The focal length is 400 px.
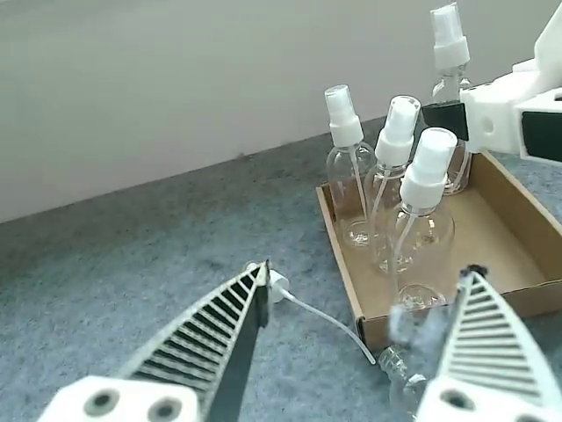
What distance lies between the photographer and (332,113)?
11.15 inches

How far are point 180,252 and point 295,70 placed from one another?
0.248 meters

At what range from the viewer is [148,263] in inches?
15.86

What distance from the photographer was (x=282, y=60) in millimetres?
460

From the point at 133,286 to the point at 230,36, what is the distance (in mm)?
282

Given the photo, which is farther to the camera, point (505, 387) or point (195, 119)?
point (195, 119)

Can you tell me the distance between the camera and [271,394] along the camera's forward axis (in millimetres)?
270

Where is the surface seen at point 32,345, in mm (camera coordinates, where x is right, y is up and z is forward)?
(-221, -121, 355)

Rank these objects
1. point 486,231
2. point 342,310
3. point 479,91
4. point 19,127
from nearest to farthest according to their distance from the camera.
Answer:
point 479,91, point 342,310, point 486,231, point 19,127

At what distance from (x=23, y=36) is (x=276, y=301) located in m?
0.375

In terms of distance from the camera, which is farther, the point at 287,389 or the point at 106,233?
the point at 106,233

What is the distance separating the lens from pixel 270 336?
305 millimetres

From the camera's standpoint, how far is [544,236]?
0.924 ft

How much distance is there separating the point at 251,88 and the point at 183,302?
0.864ft

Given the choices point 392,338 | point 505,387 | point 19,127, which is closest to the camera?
point 505,387

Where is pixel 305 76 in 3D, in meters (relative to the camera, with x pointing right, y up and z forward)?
(0.029, 0.160, 0.473)

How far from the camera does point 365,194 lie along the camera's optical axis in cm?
30.2

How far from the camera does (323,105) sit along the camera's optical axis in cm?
49.7

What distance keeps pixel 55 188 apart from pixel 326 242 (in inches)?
14.63

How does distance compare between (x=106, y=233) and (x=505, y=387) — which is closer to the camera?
(x=505, y=387)

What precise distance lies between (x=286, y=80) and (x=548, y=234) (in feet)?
1.040

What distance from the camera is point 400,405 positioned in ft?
0.806

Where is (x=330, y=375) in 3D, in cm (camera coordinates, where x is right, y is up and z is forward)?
(3.4, -11.2, 27.0)
